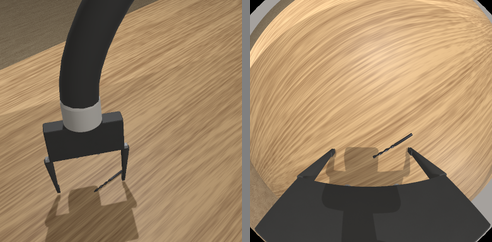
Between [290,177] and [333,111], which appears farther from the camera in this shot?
[290,177]

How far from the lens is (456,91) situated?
0.413ft

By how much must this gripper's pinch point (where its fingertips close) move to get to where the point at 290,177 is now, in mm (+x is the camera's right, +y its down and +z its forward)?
(-201, 98, 25)

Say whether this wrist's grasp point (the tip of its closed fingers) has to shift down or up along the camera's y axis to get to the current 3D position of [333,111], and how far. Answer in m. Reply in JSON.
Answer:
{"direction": "up", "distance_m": 0.057}

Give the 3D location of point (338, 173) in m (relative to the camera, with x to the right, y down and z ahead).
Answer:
(-0.058, 0.093, 0.154)

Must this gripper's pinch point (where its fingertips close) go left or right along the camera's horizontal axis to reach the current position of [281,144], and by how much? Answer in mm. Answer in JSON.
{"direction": "left", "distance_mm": 190}

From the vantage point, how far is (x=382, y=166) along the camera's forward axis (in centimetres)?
15.0

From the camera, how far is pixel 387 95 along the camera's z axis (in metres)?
0.130

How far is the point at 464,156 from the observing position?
0.151 m

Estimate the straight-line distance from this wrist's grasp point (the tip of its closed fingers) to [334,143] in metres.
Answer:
0.057

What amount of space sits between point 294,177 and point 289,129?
127 millimetres

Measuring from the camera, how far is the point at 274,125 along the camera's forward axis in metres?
0.140

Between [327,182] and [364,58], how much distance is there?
0.225m

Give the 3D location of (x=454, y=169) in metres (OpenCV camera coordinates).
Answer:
(0.193, 0.113, 0.156)

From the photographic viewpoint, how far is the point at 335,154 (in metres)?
0.147

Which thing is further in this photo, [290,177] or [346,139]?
[290,177]

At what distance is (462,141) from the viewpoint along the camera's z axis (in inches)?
5.64

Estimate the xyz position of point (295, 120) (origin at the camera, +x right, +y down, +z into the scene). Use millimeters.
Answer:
(-130, -1, 137)

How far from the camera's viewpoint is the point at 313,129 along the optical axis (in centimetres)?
14.0

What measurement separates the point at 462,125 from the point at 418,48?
0.526ft

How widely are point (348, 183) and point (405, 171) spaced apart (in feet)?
0.349

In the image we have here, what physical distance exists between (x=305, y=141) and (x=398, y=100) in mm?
162

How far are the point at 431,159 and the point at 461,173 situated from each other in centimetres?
14.7

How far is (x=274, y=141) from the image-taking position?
147 millimetres
